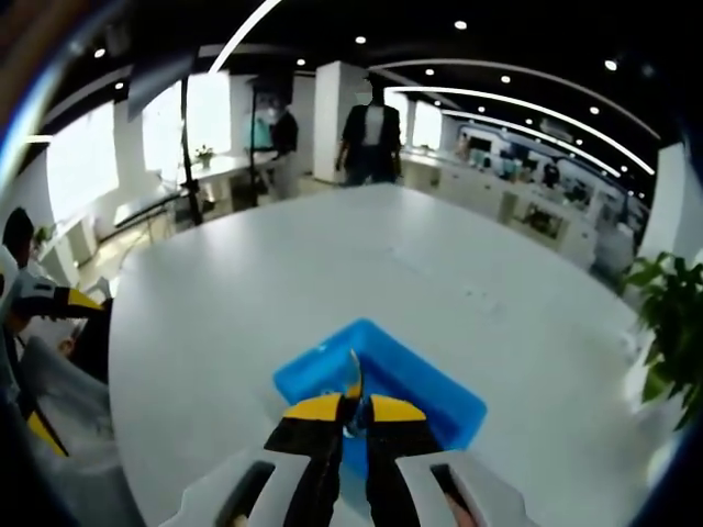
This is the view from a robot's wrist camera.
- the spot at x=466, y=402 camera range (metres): 0.182
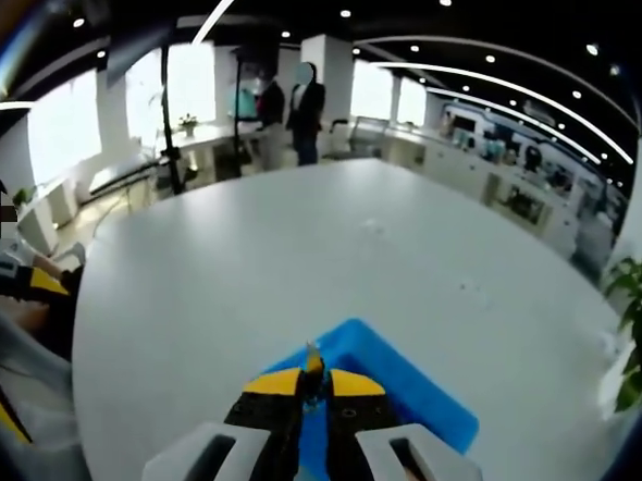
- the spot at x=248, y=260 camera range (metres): 0.357
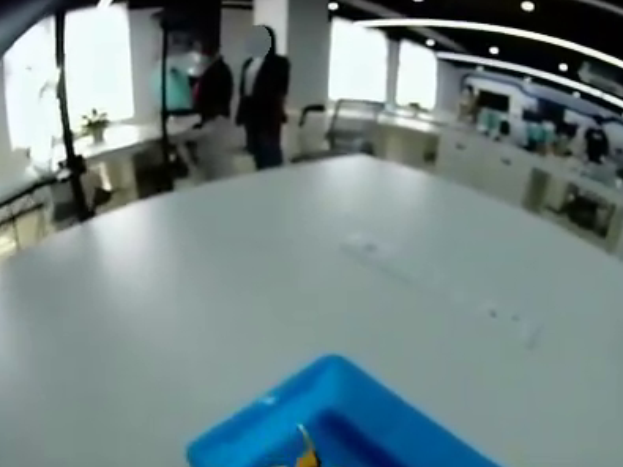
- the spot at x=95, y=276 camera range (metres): 0.399
